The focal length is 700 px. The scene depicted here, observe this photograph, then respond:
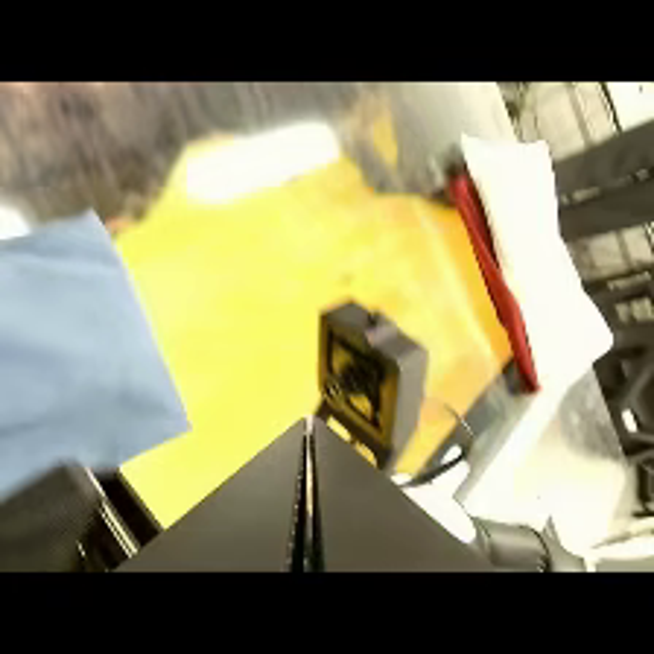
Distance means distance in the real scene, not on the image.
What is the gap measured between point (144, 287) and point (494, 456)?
531 mm

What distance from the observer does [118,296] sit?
0.504m

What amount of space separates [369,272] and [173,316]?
0.281 m

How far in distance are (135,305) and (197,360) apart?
75 mm

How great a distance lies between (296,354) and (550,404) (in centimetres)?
54.5

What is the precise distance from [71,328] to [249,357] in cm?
17.7

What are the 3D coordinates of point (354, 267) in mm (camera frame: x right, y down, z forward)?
(54, -76, 750)

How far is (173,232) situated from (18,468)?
0.228 metres

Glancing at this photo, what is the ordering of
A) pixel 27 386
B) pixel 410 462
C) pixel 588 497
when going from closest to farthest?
pixel 27 386
pixel 410 462
pixel 588 497

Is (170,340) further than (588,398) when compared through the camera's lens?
No

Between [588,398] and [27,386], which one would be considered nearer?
[27,386]

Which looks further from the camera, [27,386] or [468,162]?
[468,162]

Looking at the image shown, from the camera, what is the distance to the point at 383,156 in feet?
2.734

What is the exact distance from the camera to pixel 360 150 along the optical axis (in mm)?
799

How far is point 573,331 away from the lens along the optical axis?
38.34 inches

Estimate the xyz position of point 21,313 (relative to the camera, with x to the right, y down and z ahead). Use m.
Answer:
(-0.181, -0.016, 0.449)

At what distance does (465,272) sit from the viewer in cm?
93.3

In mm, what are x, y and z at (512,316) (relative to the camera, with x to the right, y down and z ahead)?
(280, -29, 947)

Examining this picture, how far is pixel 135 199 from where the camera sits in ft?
1.795

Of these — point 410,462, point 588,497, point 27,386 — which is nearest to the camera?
point 27,386

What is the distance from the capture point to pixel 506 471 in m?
0.892

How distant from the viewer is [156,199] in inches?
22.13

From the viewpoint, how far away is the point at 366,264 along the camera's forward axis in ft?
2.515
